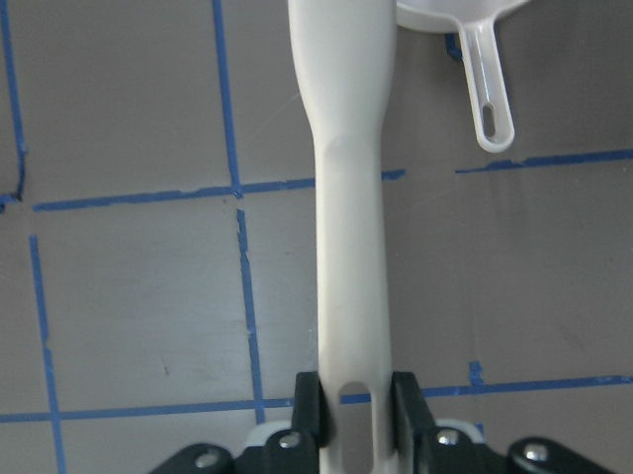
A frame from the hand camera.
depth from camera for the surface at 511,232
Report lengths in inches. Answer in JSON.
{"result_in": 19.3}
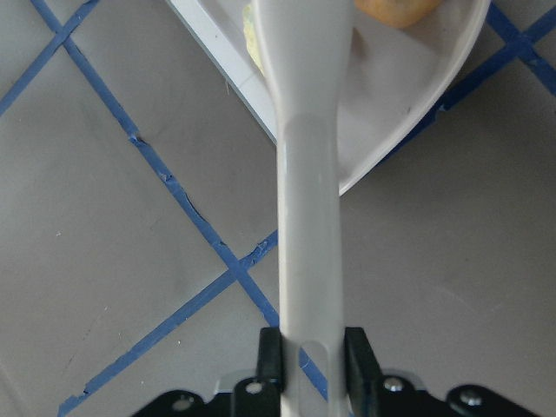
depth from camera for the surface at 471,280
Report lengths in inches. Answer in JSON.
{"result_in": 10.2}
